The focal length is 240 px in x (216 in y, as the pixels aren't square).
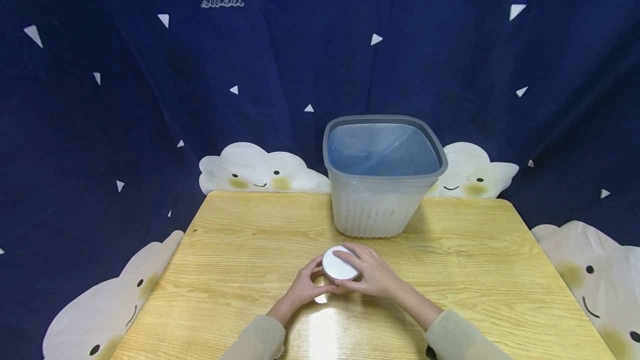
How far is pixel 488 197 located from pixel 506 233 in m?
0.14

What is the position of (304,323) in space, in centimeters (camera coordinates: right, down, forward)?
(-2.7, 35.0, 52.2)

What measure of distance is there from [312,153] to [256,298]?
1.441 ft

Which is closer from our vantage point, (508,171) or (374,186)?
(374,186)

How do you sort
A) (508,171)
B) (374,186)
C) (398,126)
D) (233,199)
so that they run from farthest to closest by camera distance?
(233,199) > (508,171) > (398,126) > (374,186)

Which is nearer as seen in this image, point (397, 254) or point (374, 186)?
point (374, 186)

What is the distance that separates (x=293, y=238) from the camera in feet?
2.24

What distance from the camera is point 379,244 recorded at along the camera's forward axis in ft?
2.16

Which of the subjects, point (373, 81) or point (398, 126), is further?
point (398, 126)

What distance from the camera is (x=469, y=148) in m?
0.63

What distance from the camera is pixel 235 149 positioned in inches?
26.93

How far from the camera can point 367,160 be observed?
0.69 metres

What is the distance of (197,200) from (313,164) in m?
0.41

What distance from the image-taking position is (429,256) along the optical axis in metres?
0.62

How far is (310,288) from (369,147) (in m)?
0.42

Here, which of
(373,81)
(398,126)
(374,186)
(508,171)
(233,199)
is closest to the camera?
(374,186)

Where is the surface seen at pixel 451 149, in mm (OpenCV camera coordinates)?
(364, -90, 647)

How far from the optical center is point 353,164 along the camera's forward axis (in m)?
0.68

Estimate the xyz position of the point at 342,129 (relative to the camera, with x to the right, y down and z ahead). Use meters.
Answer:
(0.065, -0.143, 0.618)

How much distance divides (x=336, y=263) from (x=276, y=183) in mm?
392

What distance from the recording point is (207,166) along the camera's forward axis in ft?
2.48

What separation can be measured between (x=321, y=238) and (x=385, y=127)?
380 mm

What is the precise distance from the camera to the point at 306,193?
0.82m
